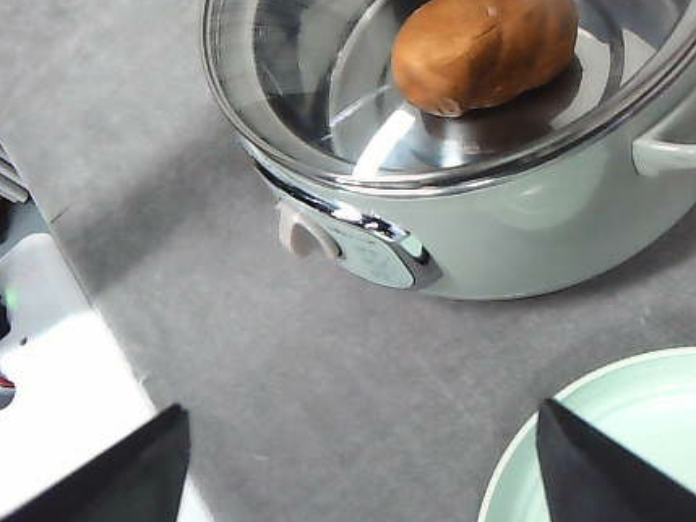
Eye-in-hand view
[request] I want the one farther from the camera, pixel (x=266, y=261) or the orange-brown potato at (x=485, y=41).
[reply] pixel (x=266, y=261)
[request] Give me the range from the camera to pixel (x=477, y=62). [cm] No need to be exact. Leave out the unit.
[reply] 35
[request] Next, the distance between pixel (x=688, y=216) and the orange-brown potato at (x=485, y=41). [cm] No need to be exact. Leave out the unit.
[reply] 14
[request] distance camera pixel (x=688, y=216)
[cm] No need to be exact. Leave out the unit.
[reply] 38
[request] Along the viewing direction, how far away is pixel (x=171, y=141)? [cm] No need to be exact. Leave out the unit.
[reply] 54
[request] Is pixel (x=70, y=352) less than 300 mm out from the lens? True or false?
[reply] False.
